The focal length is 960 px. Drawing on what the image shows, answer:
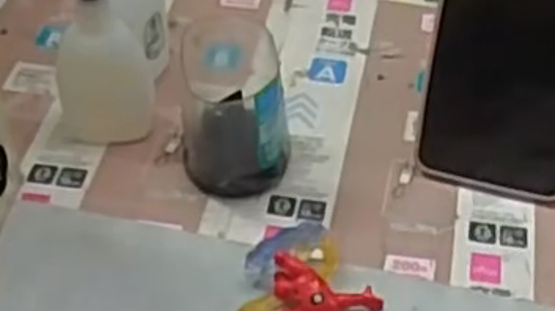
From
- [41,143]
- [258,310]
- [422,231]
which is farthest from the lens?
[41,143]

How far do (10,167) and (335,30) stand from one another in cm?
20.1

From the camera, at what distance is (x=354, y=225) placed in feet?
1.465

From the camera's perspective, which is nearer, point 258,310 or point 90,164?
point 258,310

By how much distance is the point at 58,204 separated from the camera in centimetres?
45.9

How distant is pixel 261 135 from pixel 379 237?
7.2 centimetres

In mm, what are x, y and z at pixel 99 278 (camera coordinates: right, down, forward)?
(-77, 54, 421)

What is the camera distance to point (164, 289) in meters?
0.417

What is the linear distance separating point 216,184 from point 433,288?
4.45 inches

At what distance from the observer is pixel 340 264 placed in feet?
1.407

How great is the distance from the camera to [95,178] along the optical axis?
0.472 m

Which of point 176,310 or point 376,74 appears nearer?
point 176,310

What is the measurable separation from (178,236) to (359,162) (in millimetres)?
100

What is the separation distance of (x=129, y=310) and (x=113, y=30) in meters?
0.133

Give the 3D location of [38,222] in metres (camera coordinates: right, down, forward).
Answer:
(-0.110, 0.031, 0.448)

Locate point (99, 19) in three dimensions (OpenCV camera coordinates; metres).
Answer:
(-0.082, -0.062, 0.451)

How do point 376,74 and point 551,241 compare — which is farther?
point 376,74

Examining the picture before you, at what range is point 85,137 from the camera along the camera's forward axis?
0.489m

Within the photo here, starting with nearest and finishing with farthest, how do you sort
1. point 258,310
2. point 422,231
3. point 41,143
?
point 258,310 < point 422,231 < point 41,143

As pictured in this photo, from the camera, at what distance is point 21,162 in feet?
1.565

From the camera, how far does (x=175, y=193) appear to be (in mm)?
463

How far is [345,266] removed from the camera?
0.429 metres

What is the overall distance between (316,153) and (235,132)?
53 millimetres
